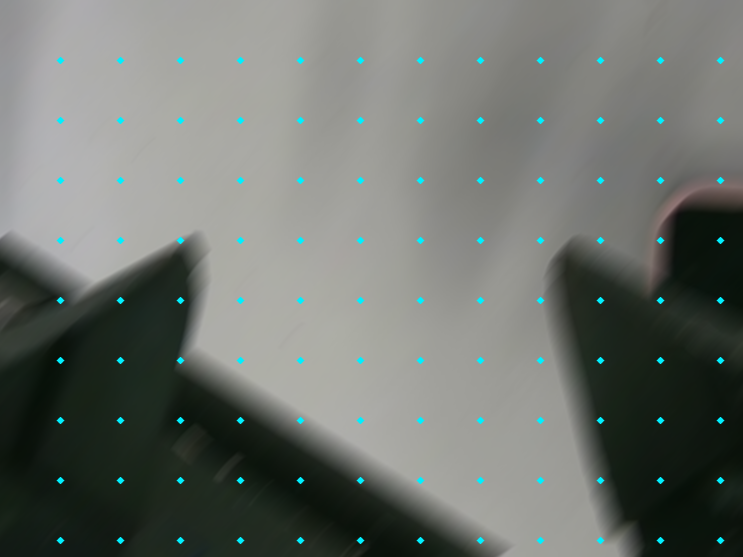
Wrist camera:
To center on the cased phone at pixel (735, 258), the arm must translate right.
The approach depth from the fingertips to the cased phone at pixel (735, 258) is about 28 millimeters.
